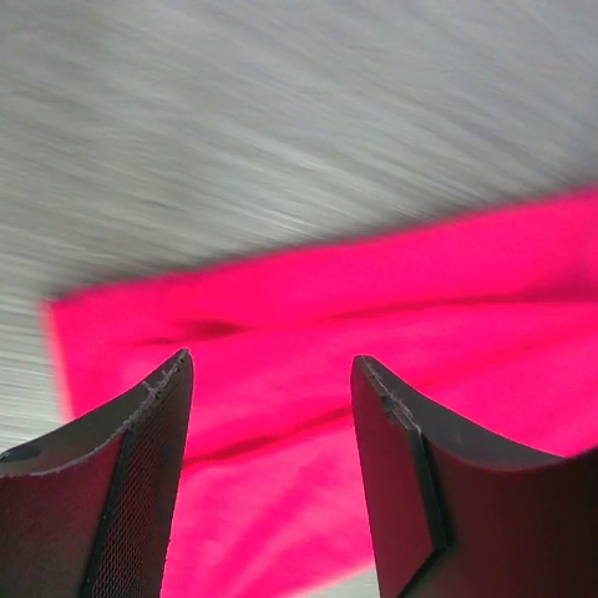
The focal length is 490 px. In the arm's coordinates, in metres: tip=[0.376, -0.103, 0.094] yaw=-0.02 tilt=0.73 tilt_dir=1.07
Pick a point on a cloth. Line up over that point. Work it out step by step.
Cloth: pixel (497, 310)
Spot straight below the gripper: (208, 300)
Error right in the image ≈ 0.174 m
Error up in the image ≈ -0.022 m
Image right, in the arm's axes = (cos(yaw), sin(yaw)) = (cos(-0.02), sin(-0.02)) = (1.000, -0.020)
Image up, in the arm's axes = (-sin(yaw), cos(yaw)) = (0.020, 1.000)
Move = error right × image right + error up × image up = 0.174 × (1.000, -0.020) + (-0.022) × (0.020, 1.000) = (0.174, -0.025) m
Target = tip + move = (0.376, -0.103) + (0.174, -0.025) = (0.550, -0.128) m
Distance to move = √(0.174² + (-0.025)²) = 0.176 m
Lined up already (within 0.02 m)? 0.176 ≥ 0.02, so no
